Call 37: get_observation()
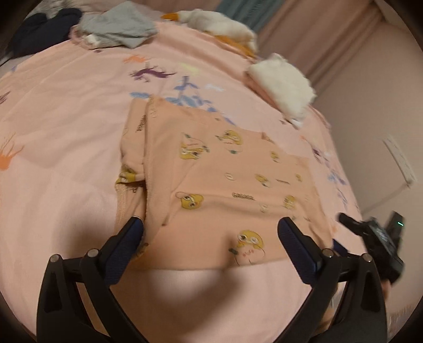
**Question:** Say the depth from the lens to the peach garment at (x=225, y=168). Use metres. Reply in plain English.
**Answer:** The peach garment at (x=225, y=168) sits about 0.206 metres away.

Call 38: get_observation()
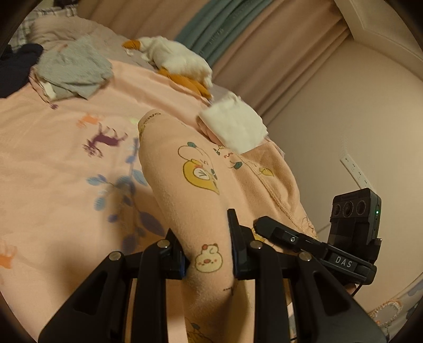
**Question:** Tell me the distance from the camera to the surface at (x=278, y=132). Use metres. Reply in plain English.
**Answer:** Roughly 1.547 metres.

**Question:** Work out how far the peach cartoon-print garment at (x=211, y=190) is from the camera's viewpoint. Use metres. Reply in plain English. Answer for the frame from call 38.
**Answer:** Estimated at 0.108 metres.

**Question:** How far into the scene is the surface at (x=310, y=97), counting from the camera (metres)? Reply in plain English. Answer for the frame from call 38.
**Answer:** Close to 1.304 metres.

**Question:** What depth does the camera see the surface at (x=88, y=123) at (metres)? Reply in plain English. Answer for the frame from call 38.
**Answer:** It's about 0.293 metres away.

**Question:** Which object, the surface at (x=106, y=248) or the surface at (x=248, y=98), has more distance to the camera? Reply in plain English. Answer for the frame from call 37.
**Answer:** I think the surface at (x=248, y=98).

